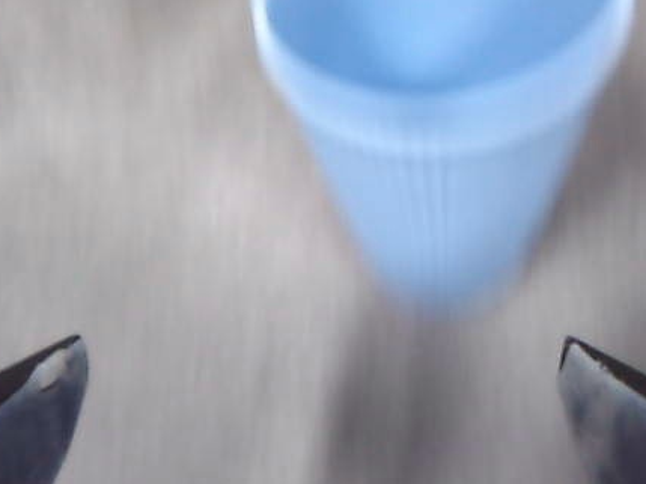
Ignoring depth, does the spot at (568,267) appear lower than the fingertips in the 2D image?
No

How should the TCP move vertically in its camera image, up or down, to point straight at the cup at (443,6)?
Up

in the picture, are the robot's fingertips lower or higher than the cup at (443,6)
Lower

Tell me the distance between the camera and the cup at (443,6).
19.0 cm

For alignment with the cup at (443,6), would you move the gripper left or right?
Right

